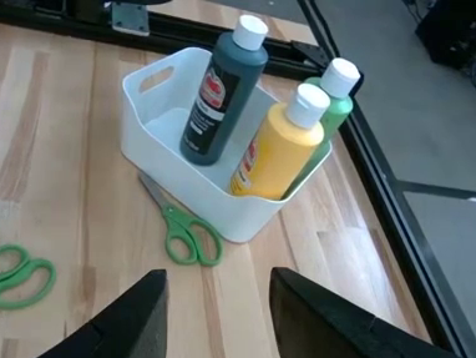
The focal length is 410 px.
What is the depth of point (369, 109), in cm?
240.0
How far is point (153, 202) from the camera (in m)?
0.417
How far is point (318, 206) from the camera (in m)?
0.484
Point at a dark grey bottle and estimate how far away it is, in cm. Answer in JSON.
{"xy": [238, 60], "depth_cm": 35.6}
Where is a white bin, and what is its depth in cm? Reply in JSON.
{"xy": [156, 107], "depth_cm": 47.0}
